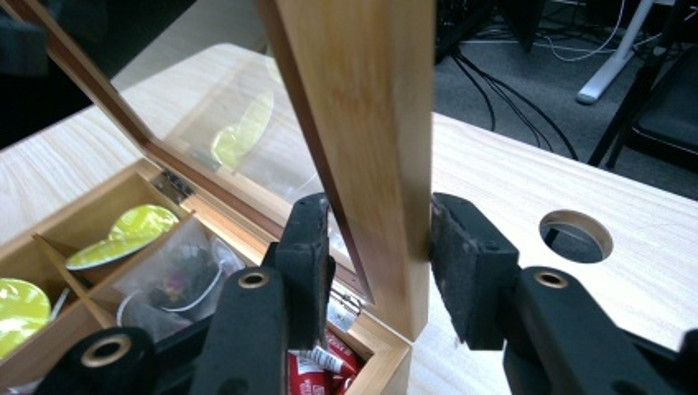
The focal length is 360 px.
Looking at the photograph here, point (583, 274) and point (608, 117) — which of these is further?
point (608, 117)

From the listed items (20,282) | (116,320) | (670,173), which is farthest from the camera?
(670,173)

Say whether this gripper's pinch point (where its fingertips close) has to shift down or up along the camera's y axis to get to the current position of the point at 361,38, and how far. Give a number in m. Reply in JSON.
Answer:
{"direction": "up", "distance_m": 0.030}

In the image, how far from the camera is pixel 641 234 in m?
0.27

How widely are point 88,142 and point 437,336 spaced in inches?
17.01

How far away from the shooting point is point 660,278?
0.24 m

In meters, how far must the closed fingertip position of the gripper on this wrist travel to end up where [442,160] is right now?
0.24

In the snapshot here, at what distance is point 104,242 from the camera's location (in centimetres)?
22.8

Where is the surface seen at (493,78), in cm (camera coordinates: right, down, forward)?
(62.7, -51.6, 154.5)

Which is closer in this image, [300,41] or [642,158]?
[300,41]

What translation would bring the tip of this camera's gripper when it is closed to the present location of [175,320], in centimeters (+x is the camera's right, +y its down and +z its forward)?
(-10.0, 5.8, 7.6)

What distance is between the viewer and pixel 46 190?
0.36 meters

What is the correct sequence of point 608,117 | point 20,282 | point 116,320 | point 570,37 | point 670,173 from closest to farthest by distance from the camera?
point 116,320 < point 20,282 < point 670,173 < point 608,117 < point 570,37

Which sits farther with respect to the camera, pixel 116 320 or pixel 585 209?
pixel 585 209

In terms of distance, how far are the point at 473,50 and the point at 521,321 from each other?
190.1 centimetres

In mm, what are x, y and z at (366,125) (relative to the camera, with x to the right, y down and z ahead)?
(3, -13, 67)

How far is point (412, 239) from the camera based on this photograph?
88 mm

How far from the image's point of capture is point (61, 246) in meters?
0.23

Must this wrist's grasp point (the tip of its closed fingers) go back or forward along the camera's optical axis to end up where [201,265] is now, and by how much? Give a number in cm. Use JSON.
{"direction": "forward", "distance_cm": 9.0}

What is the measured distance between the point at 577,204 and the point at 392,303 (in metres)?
0.24

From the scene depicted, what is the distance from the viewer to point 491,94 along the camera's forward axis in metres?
1.47

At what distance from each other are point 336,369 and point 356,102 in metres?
0.13

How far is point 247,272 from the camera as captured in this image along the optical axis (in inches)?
2.74

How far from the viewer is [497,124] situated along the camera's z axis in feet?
4.41

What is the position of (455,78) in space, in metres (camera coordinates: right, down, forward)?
(0.472, -0.525, 1.576)

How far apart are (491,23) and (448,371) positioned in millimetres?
2045

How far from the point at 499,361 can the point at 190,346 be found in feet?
0.68
